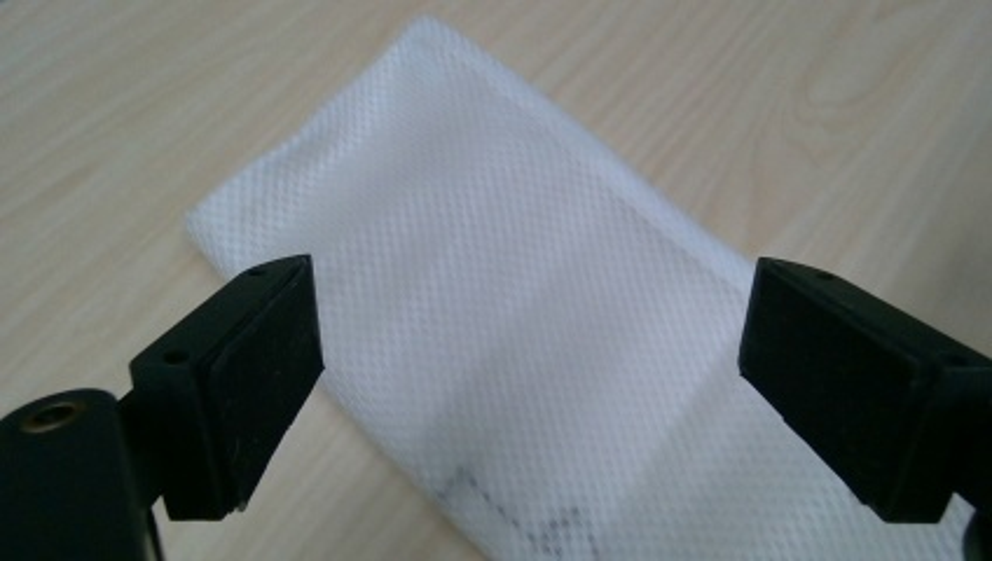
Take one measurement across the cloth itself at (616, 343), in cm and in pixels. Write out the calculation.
Physical span ~ 15.3 cm
Edges: (442, 506), (723, 245)
Span in pixels = sqrt((723 - 442)**2 + (506 - 245)**2) = 384 px
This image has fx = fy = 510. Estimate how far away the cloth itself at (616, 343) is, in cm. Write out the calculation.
Depth = focal length * physical span / span in pixels = 510 * 15.3 / 384 = 20.3 cm
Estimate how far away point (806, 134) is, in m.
0.237
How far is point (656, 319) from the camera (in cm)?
20.4
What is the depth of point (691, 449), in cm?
18.8
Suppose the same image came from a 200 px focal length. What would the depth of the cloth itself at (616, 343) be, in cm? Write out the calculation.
Depth = focal length * physical span / span in pixels = 200 * 15.3 / 384 = 8.0 cm
